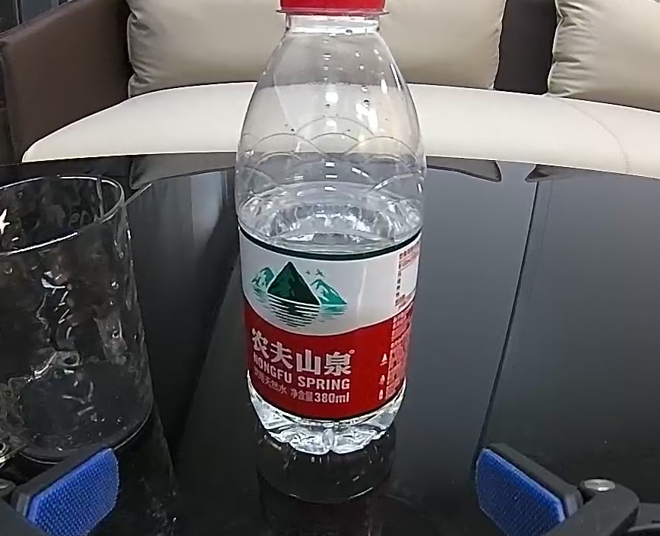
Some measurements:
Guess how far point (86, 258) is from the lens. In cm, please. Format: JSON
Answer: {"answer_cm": 17.5}
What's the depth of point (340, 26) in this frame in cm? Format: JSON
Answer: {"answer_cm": 15.7}
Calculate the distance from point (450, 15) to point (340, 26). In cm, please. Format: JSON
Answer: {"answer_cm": 116.4}
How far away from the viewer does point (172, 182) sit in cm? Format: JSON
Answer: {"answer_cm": 49.4}
